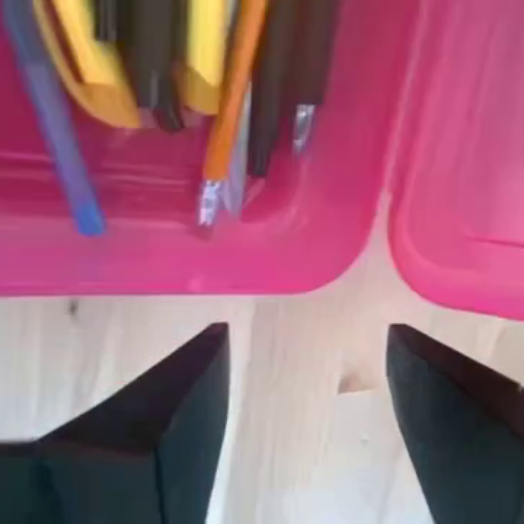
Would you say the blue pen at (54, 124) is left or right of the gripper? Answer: left
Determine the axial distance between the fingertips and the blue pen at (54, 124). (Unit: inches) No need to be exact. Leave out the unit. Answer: 1
